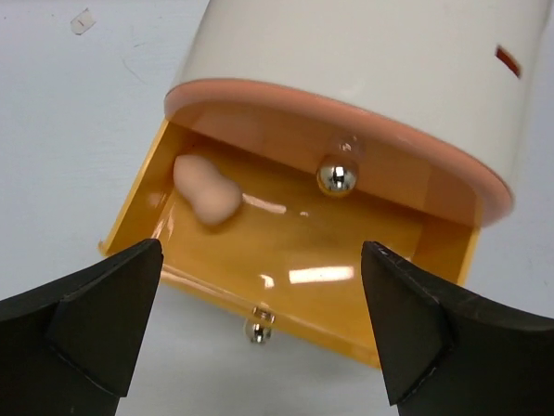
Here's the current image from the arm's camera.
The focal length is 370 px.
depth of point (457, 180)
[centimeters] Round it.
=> 18 centimeters
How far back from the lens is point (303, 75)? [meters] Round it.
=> 0.16 meters
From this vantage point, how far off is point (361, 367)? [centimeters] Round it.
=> 39 centimeters
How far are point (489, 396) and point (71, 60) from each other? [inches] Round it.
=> 19 inches
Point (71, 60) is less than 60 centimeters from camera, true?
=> yes
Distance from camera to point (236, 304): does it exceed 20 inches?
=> no
